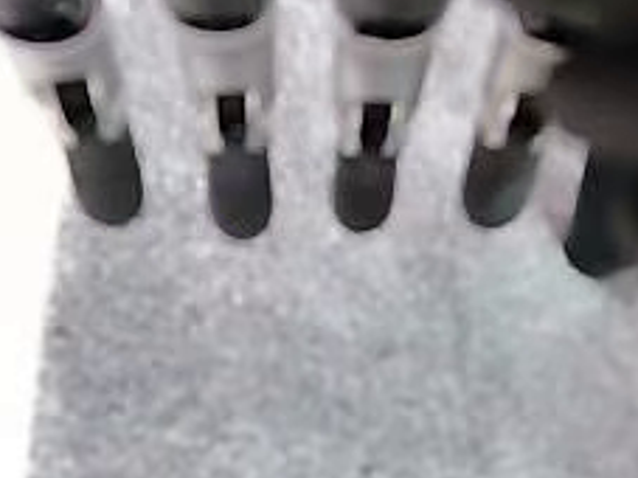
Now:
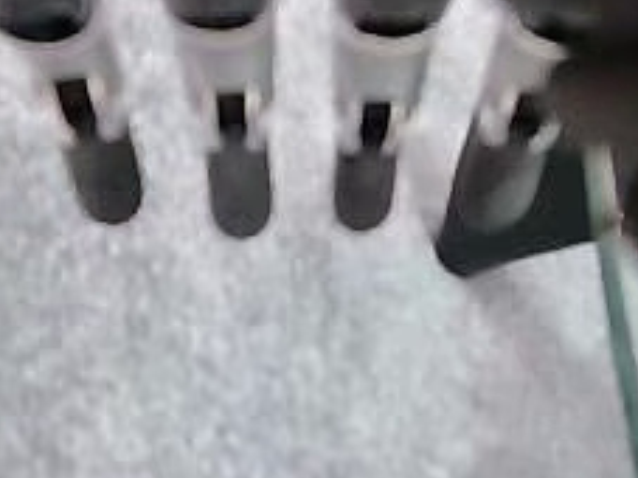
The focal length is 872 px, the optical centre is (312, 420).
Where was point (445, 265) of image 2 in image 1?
[577, 268]
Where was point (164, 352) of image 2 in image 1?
[299, 396]
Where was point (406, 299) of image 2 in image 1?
[540, 309]
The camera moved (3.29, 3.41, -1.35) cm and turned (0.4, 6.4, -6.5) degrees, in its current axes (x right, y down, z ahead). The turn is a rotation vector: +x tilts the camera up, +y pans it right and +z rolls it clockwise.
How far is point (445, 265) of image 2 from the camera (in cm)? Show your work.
Match in image 1: (577, 268)
Lens distortion: small
Corrected for the turn = (577, 268) rotated by (-0.4, -6.4, 6.5) degrees = (488, 303)
Shift in x = 488 − 445 = 43 px
Pixels from centre = 488 − 312 = 176 px
Depth = (focal length × move right − pixels from centre × move ahead) / shift = (872 × 3.29 − 176 × (-1.35)) / 43 = (2868.88 − (-237.6)) / 43 = 3106.48 / 43 = 72.2 cm
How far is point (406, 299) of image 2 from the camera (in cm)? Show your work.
Match in image 1: (540, 309)
Lens distortion: small
Corrected for the turn = (540, 309) rotated by (-0.4, -6.4, 6.5) degrees = (449, 338)
Shift in x = 449 − 406 = 43 px
Pixels from centre = 449 − 312 = 137 px
Depth = (focal length × move right − pixels from centre × move ahead) / shift = (872 × 3.29 − 137 × (-1.35)) / 43 = (2868.88 − (-184.95)) / 43 = 3053.83 / 43 = 71.0 cm
